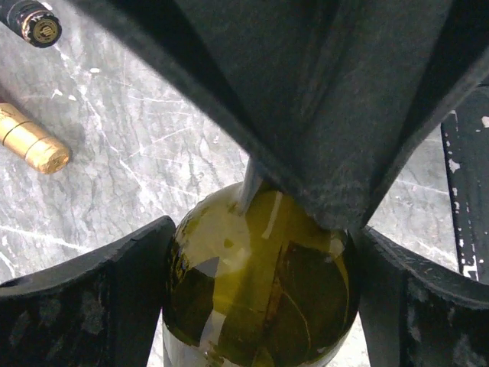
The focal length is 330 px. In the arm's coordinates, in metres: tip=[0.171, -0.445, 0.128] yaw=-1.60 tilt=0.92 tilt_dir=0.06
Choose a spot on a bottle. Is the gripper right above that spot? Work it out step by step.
Bottle: pixel (260, 303)
Where the gripper would land: (261, 224)
Offset right in the picture ≈ 0.009 m
Offset up in the picture ≈ -0.016 m
Picture right, in the arm's axes = (cos(yaw), sin(yaw)) = (cos(-1.60), sin(-1.60)) = (-0.029, -1.000)
Picture up, in the arm's axes = (-sin(yaw), cos(yaw)) = (1.000, -0.029)
Move = offset right · picture right + offset up · picture up = 0.009 · (-0.029, -1.000) + (-0.016) · (1.000, -0.029) = (-0.016, -0.009) m
Goal = tip + move = (0.171, -0.445) + (-0.016, -0.009) = (0.155, -0.454) m
Distance to move = √((-0.016)² + (-0.009)²) = 0.018 m
Lined up (within 0.02 m)? 0.018 < 0.02, so yes
